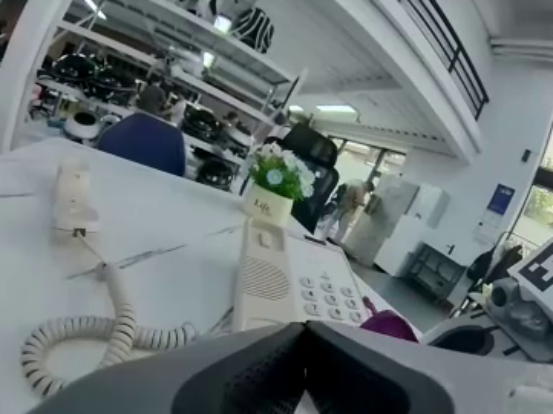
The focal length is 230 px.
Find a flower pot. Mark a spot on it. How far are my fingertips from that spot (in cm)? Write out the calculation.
Where the fingertips would meet: at (320, 311), depth ~ 11.0 cm
Flower pot: at (265, 206), depth ~ 54.7 cm
Forward = object depth - fingertip depth = 54.7 - 11.0 = 43.7 cm
Right of the fingertips ~ -10.0 cm
Down from the fingertips ~ -5.0 cm
Straight-line distance = sqrt(forward**2 + right**2 + down**2) = sqrt(43.7**2 + (-10.0)**2 + (-5.0)**2) = 45.1 cm
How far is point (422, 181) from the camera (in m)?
3.929
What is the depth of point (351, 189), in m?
4.329
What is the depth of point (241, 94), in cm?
586.3
